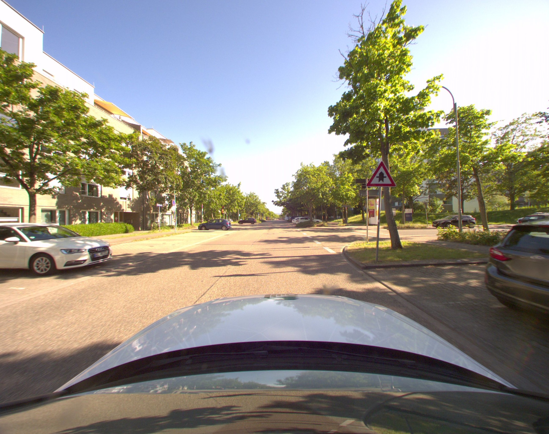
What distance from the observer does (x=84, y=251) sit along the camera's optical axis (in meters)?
6.23

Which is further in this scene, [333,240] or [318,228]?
[318,228]

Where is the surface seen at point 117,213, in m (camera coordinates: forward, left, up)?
(25.05, 19.56, 0.25)

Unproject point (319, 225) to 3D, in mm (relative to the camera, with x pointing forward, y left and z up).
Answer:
(28541, -5729, -1350)

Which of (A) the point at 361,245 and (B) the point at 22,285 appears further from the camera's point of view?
(A) the point at 361,245

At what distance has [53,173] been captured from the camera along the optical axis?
11451 millimetres

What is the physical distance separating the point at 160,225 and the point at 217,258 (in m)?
27.8

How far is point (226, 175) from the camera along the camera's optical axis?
95.6 ft

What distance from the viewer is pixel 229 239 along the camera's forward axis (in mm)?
14361

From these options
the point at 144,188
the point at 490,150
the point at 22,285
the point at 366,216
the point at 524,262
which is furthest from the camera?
the point at 366,216

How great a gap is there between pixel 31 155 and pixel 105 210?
12565 mm

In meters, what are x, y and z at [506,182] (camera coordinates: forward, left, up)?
(32.22, -35.79, 5.15)

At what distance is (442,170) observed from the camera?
14072 mm

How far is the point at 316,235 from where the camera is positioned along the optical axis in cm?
1654

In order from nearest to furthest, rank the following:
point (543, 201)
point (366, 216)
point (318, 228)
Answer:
point (318, 228) < point (366, 216) < point (543, 201)

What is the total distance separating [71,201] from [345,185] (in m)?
30.9

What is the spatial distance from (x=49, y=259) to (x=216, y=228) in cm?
1899

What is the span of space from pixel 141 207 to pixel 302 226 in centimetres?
2138

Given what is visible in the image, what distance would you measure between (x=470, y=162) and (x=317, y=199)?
21367 mm

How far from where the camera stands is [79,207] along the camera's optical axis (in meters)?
18.2

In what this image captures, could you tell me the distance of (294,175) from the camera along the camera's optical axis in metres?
32.9

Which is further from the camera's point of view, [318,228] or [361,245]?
[318,228]

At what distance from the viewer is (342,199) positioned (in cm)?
2903
